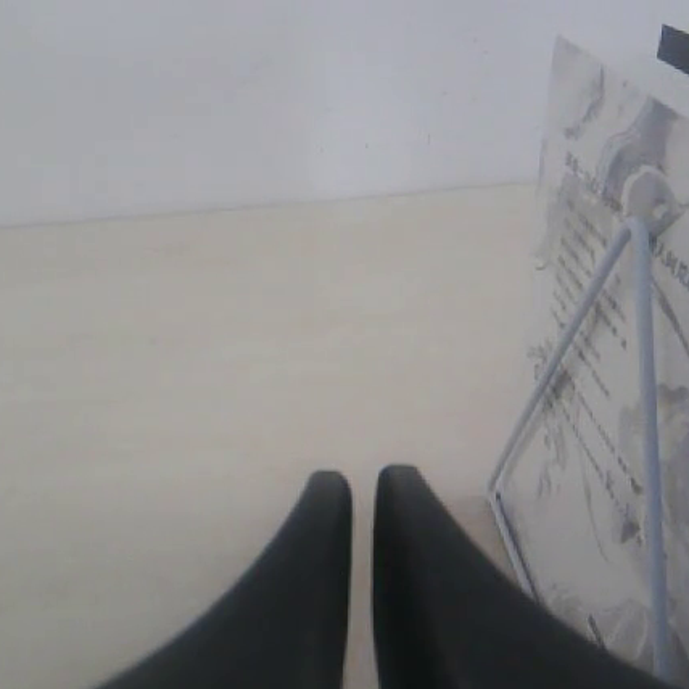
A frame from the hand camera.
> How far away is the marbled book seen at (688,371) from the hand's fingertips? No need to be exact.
Approx. 12 centimetres
